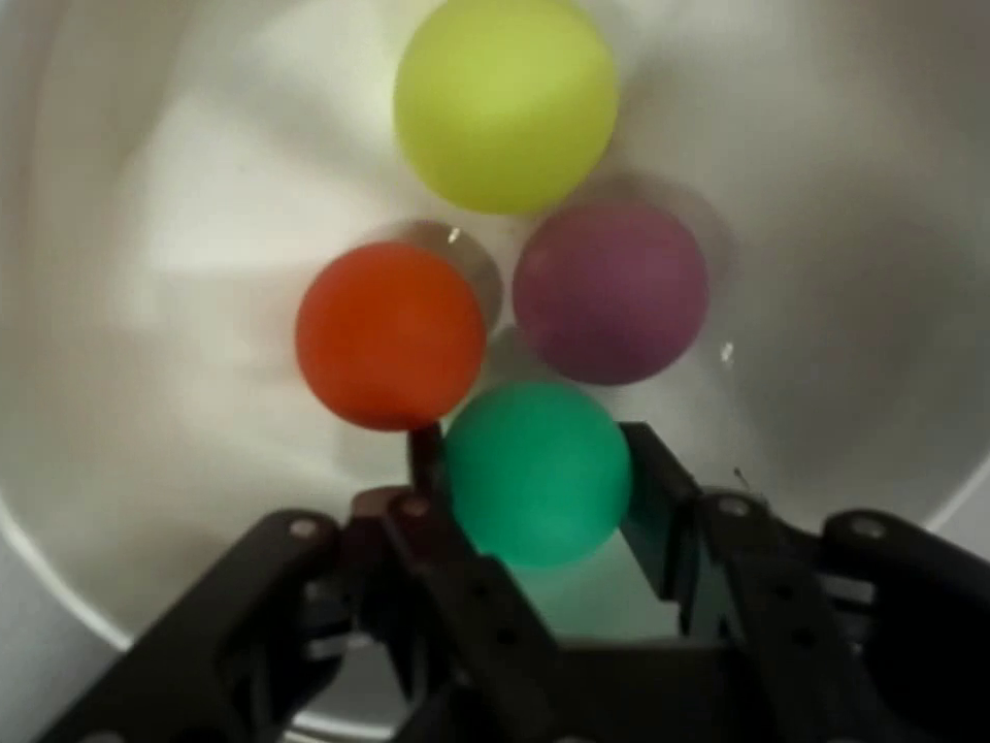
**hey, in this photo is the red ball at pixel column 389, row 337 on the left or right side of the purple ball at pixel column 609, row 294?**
left

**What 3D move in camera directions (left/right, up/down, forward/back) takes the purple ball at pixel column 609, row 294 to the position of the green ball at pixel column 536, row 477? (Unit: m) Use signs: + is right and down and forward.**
(-0.014, 0.034, -0.003)

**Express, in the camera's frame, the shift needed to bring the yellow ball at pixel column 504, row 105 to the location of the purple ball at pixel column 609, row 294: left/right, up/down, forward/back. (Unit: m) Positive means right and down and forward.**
(0.023, 0.028, 0.020)

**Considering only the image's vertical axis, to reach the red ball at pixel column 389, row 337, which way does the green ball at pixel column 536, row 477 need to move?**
up

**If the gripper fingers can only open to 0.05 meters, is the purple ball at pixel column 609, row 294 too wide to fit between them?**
Nope.

